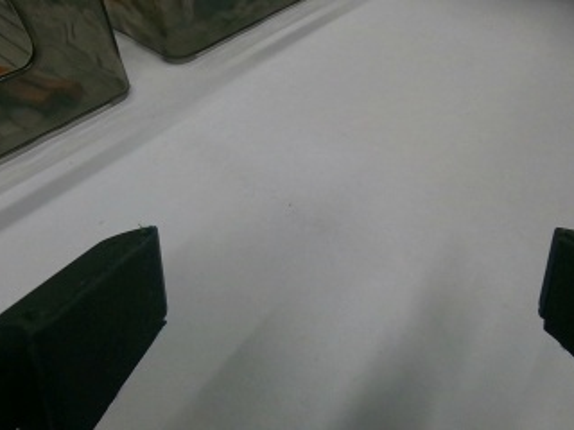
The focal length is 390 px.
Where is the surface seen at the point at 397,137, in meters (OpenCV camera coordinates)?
(0.054, -0.038, 0.188)

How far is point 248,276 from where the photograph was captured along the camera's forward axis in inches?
5.52

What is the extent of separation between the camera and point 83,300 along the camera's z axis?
2.51 inches

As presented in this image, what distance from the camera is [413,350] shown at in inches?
4.92

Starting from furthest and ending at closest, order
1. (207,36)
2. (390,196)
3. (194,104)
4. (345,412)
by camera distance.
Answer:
1. (207,36)
2. (194,104)
3. (390,196)
4. (345,412)

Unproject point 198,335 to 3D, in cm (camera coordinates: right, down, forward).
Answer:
(-2.8, 3.9, 12.7)

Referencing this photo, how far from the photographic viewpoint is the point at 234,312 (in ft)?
0.433

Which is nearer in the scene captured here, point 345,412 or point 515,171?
point 345,412

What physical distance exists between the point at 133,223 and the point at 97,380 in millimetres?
93

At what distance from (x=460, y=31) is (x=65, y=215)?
259mm

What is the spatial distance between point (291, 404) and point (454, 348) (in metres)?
0.056

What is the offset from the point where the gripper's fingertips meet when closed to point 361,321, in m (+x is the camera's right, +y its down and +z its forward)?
(0.007, 0.029, 0.018)

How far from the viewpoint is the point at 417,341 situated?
0.416 feet

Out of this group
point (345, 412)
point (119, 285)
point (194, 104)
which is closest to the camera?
point (119, 285)

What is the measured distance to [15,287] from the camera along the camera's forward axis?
13.6cm

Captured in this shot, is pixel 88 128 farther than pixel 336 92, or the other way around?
pixel 336 92

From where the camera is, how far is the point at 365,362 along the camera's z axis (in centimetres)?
12.3

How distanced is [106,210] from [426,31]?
0.225 m

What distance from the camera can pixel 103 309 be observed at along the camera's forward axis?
0.224 ft

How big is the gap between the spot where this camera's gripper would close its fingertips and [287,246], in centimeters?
4.1

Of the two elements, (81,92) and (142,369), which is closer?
(142,369)

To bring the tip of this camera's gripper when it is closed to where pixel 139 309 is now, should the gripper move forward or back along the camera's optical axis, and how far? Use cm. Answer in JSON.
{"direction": "back", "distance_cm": 3.3}

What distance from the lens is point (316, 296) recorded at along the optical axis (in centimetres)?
13.6

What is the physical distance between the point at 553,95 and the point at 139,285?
245 millimetres

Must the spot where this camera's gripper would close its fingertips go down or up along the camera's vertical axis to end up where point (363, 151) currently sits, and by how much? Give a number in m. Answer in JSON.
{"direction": "up", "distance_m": 0.037}

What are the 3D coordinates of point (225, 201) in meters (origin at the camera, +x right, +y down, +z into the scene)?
(-0.025, -0.005, 0.161)

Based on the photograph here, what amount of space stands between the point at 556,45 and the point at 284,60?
190 mm
